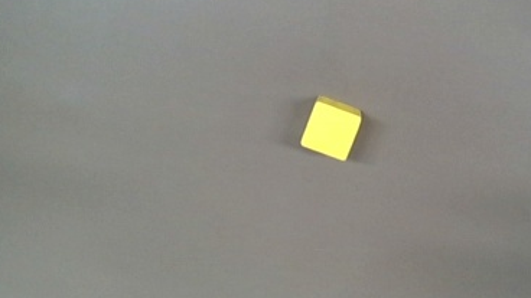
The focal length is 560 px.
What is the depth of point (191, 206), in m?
0.642
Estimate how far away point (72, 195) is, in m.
0.647
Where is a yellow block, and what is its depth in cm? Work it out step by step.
Pixel: (334, 123)
Endpoints: (323, 153), (341, 103)
Apparent size = √((341 - 323)² + (153 - 103)²) = 53 px
Physical size ≈ 5.4 cm
Depth = focal length × physical size / apparent size = 560 × 5.4 / 53 = 57.1 cm
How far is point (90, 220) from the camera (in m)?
0.652
